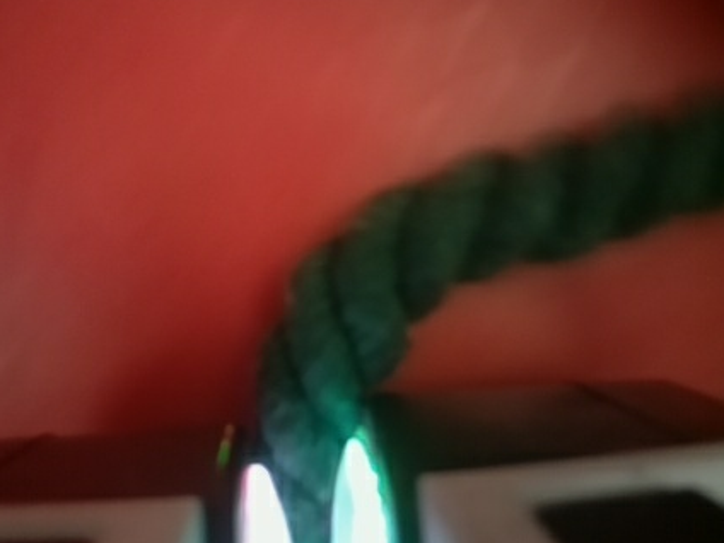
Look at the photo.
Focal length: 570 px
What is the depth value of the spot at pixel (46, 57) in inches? 2.3 in
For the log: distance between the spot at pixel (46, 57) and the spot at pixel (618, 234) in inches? 2.7 in
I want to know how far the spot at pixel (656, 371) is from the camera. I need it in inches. 2.8 in
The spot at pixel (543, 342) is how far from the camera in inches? 2.7 in
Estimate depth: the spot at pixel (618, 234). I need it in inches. 2.7 in
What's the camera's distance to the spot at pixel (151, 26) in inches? 2.3 in
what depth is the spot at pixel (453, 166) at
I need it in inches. 2.6 in
